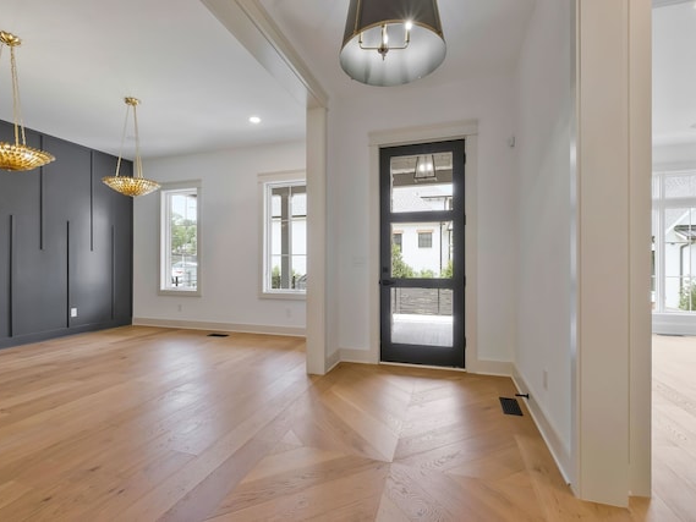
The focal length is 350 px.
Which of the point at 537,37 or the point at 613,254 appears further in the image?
the point at 537,37

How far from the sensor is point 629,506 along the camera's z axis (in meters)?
1.59

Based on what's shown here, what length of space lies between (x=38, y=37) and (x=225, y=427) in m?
3.36

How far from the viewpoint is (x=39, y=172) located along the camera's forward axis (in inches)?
184

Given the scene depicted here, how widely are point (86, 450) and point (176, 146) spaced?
4.60m

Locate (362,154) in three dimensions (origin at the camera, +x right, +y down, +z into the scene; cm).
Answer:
(15, -113, 374)

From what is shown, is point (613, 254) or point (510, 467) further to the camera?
point (510, 467)

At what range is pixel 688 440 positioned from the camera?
218cm

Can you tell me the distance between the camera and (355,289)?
3.76m

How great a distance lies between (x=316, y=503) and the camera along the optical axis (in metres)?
1.56

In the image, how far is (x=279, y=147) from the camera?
17.5 ft

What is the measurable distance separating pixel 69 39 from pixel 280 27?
178cm

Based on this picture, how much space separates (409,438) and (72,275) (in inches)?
215

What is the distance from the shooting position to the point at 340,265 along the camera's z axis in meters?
3.81

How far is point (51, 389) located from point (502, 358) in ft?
13.2

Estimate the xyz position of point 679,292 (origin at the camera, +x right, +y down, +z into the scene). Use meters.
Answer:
(5.31, 0.51, 5.89)

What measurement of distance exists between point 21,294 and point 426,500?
18.1 ft

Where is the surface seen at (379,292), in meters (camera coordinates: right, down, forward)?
(0.33, 0.33, 3.71)

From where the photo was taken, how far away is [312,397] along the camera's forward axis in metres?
2.79

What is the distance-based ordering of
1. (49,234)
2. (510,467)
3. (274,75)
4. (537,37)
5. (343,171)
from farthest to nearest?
(49,234)
(343,171)
(274,75)
(537,37)
(510,467)

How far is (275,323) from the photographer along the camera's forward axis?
5302 mm

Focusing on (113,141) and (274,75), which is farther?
(113,141)

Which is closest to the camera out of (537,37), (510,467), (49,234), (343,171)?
(510,467)
